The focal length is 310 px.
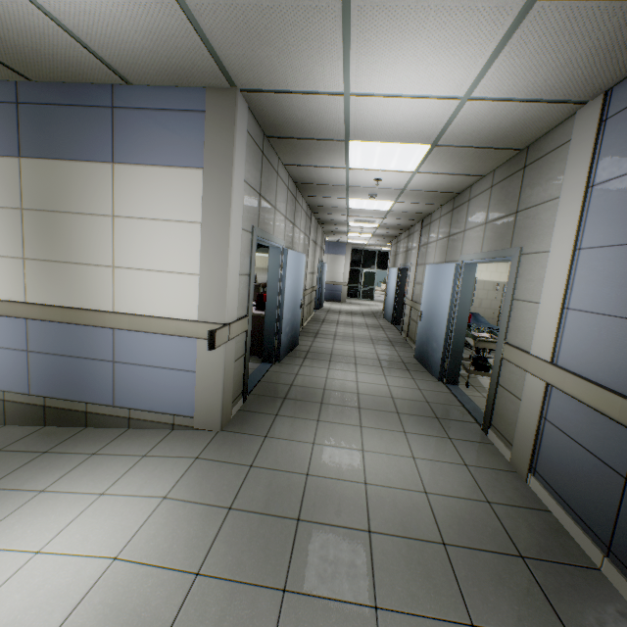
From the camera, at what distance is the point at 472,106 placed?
9.04ft

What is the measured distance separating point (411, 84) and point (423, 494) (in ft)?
11.0

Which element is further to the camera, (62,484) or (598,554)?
(62,484)

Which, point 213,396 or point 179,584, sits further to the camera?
point 213,396

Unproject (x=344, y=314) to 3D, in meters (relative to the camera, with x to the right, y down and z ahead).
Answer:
(1.26, 0.06, 12.80)

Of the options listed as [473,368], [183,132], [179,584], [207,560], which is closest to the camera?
[179,584]

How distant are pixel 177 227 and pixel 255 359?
3272mm

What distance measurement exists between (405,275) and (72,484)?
10.3m

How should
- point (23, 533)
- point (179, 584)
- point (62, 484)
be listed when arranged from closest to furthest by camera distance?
point (179, 584)
point (23, 533)
point (62, 484)

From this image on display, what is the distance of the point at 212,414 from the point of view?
3256mm

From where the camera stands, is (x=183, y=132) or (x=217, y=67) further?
(x=183, y=132)

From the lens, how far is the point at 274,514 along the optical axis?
224 centimetres

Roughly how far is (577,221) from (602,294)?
0.67 metres

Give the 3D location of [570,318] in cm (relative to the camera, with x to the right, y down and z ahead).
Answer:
(210, 4, 256)

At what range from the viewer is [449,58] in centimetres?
219

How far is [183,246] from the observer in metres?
3.08

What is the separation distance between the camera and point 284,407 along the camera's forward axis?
397 cm

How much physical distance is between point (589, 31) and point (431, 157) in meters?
2.16

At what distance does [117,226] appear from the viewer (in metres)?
3.13

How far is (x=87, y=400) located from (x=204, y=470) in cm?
178

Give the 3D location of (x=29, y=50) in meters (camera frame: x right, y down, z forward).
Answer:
(-2.28, -2.11, 2.52)

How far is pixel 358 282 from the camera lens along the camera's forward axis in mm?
20656

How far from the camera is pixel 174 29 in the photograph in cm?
215
